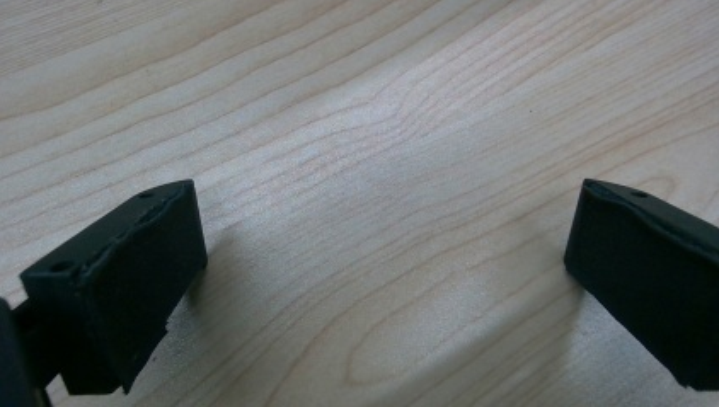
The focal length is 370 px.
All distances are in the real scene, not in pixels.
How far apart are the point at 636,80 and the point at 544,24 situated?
36 mm

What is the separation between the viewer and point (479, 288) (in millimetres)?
95

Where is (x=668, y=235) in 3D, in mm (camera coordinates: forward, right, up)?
(63, 53, -6)

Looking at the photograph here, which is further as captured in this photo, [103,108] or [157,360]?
[103,108]

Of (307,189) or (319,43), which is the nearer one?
(307,189)

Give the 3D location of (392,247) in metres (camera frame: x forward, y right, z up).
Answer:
(0.099, 0.009, -0.012)

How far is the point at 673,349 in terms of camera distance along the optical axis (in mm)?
64

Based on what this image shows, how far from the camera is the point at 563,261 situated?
9.9 centimetres

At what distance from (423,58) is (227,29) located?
6.8 centimetres

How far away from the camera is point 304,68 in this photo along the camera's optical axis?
0.120 meters

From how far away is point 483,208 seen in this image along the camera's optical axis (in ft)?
0.340

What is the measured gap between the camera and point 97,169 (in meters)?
0.105

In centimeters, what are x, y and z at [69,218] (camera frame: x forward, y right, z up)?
(10.0, -7.9, -0.4)

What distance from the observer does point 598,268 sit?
0.258 feet

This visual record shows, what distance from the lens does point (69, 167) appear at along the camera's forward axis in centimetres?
10.5

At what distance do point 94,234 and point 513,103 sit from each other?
0.115m

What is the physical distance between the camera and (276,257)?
0.319ft

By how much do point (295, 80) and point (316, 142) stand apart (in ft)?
0.079

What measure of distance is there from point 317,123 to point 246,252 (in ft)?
0.144

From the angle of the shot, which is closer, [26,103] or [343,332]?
[343,332]

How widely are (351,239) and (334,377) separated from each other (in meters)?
0.034
